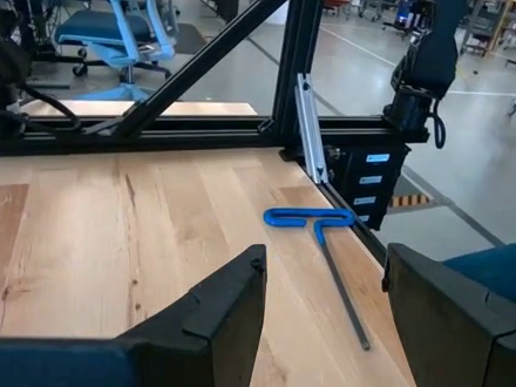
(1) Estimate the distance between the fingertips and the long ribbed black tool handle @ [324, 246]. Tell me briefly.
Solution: 11.1 inches in a straight line.
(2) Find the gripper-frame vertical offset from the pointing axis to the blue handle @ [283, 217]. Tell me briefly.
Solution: Move the gripper 4.4 inches down.
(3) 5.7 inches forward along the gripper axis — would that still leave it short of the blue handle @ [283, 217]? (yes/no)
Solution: yes
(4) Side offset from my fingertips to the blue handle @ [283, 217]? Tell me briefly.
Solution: About 1.0 inches left.
